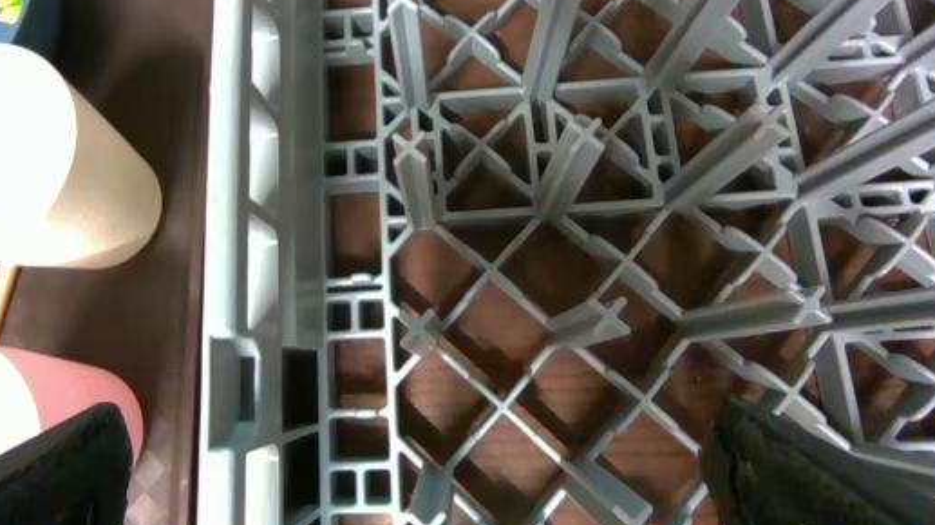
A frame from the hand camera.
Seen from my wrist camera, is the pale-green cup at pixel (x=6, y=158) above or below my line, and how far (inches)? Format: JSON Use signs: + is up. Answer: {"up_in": 0.6}
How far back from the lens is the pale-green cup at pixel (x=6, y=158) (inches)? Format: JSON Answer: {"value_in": 7.6}
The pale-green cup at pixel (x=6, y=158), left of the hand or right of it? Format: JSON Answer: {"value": "left"}
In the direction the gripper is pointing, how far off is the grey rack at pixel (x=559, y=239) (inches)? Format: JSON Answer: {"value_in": 6.3}
